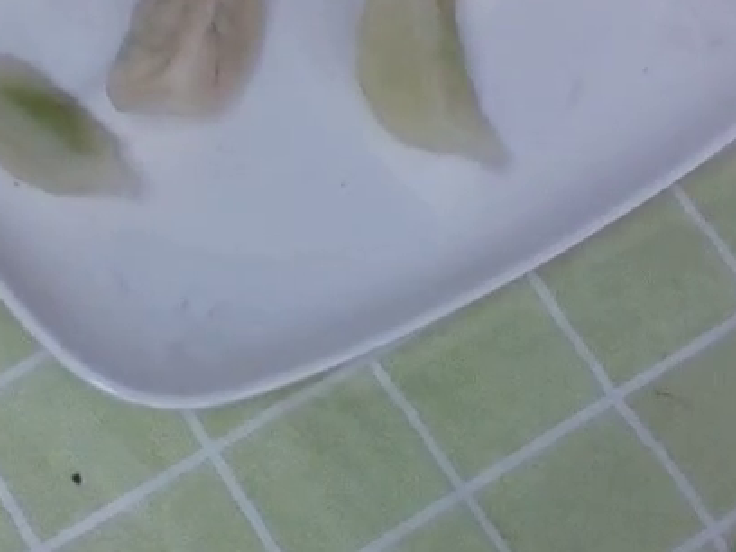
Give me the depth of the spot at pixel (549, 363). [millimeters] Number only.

413

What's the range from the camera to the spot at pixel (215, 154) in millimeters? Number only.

402

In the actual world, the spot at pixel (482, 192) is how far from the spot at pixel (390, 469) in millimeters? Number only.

76

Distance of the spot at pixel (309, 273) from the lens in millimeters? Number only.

398

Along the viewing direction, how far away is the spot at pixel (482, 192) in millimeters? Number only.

419

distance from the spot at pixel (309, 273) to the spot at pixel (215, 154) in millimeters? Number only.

38

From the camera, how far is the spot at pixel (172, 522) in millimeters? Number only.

372

